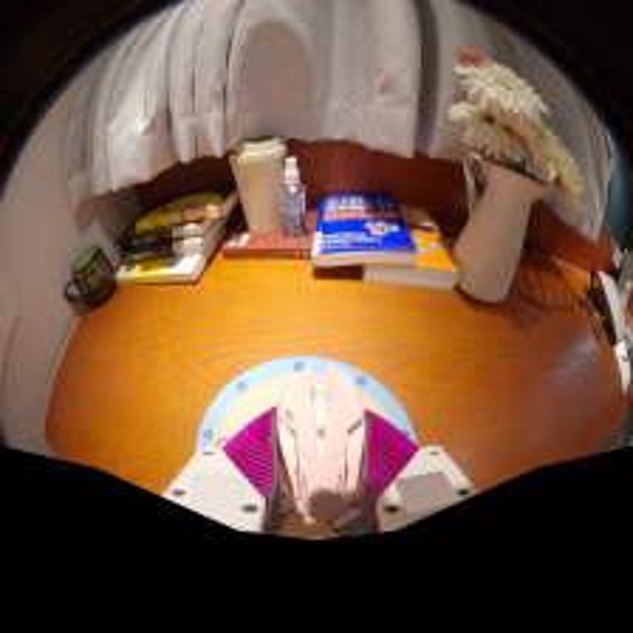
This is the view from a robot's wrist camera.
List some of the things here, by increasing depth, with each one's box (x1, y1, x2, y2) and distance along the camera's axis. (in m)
1. round blue mouse pad: [195, 356, 418, 452]; 0.251 m
2. white pitcher vase: [452, 153, 545, 302]; 0.290 m
3. white travel cup: [229, 138, 285, 232]; 0.307 m
4. yellow book: [362, 203, 461, 288]; 0.331 m
5. clear spray bottle: [280, 155, 305, 240]; 0.341 m
6. orange book: [401, 203, 458, 274]; 0.359 m
7. blue book: [311, 192, 415, 266]; 0.365 m
8. red book: [220, 209, 316, 260]; 0.394 m

